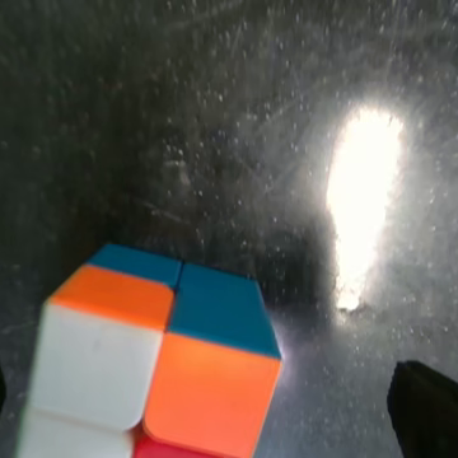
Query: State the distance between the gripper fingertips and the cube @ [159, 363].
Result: 20mm.
